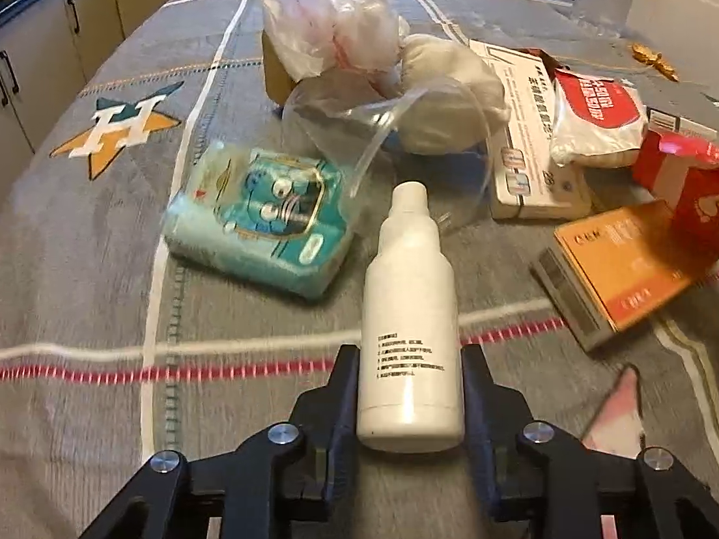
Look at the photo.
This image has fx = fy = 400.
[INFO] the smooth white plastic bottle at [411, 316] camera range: 4 inches
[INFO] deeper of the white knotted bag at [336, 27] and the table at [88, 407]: the white knotted bag
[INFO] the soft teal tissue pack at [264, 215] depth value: 6 inches
